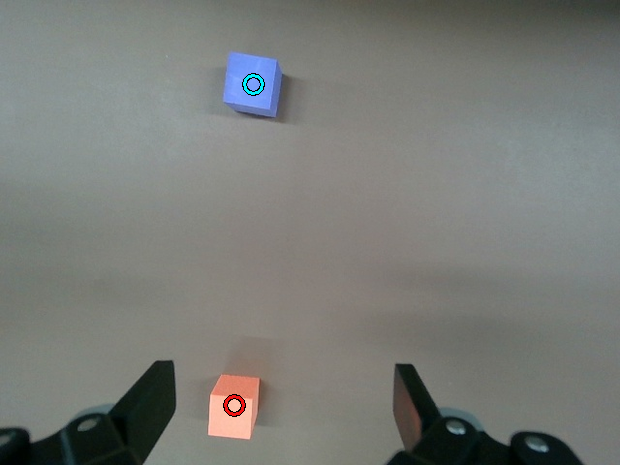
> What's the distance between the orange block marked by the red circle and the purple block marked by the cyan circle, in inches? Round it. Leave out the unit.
17
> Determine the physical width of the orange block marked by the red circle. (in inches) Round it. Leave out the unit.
3
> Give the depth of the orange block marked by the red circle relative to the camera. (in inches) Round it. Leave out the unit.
21
